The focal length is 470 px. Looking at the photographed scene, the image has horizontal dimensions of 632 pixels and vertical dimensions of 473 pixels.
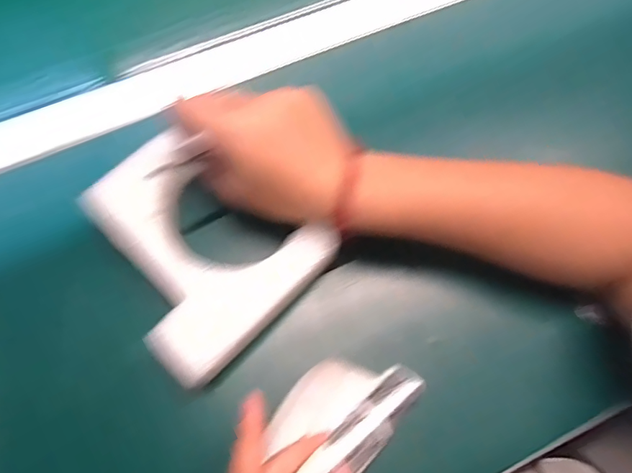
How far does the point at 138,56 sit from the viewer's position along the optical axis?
125.8 cm

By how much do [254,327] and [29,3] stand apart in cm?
115.5

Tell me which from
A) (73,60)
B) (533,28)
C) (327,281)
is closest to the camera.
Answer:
(327,281)

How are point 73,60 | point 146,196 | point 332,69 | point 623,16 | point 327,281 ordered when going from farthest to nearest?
point 73,60
point 332,69
point 623,16
point 327,281
point 146,196

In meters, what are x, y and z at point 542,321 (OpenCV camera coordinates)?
(0.167, 0.063, 0.345)

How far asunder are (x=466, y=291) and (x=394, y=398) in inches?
4.93

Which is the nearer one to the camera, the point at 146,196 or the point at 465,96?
the point at 146,196

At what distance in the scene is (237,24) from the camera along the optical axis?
4.315 ft

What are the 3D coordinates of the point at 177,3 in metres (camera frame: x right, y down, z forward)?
(-0.362, -0.608, 1.224)

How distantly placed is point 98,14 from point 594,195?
124.8cm

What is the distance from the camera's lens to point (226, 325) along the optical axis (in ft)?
0.987

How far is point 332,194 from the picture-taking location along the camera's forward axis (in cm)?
29.6

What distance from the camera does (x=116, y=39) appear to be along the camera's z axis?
1212 millimetres

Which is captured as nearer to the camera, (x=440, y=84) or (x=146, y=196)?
(x=146, y=196)

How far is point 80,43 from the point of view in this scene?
1175 mm

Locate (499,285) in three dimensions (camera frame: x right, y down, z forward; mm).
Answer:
(141, 38, 362)

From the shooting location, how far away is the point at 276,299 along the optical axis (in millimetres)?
310

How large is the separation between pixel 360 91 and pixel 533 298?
0.514 meters

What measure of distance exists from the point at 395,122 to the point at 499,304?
0.478 meters

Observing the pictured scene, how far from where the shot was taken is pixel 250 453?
247mm

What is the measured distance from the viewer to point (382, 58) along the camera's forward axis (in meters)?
0.732

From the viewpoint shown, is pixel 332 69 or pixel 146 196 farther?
pixel 332 69

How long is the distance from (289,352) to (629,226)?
0.236 metres
